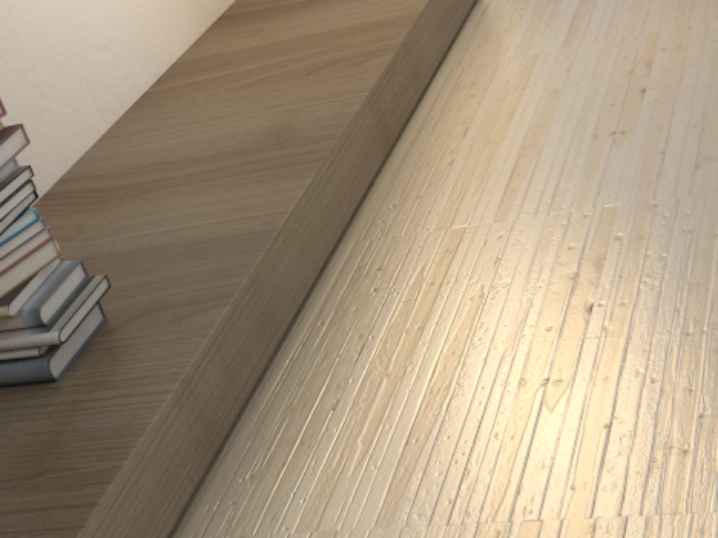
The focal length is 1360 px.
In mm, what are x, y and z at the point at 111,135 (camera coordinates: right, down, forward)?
(-595, -320, 3263)

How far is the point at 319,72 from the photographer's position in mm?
3212

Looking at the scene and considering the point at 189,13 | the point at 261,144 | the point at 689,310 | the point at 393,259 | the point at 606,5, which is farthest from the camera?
the point at 189,13

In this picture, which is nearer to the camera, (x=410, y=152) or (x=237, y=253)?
(x=237, y=253)

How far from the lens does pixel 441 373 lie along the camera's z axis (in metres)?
2.19

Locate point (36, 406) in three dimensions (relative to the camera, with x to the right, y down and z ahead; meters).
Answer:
(-0.51, 0.22, 2.13)

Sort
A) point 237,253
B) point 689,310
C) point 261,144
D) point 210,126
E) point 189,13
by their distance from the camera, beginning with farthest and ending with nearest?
1. point 189,13
2. point 210,126
3. point 261,144
4. point 237,253
5. point 689,310

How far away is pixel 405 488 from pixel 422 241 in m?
0.79

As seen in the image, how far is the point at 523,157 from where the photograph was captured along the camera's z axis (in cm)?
285

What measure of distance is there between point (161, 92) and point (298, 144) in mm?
753

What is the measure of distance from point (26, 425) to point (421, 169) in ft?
3.85

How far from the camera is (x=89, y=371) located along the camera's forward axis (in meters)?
2.19

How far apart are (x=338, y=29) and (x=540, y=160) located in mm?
882

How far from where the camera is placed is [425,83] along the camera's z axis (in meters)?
3.37

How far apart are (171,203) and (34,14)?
2.17ft

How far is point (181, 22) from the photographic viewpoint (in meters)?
3.74

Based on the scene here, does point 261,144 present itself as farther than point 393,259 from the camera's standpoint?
Yes

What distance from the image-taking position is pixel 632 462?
1.84 meters

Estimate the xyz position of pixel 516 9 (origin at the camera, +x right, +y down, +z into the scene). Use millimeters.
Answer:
(427, -704, 3734)

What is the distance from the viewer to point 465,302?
7.78 feet

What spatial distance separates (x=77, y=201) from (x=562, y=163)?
3.38ft

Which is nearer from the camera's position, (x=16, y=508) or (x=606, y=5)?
(x=16, y=508)

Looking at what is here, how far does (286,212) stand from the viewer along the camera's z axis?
2.53m
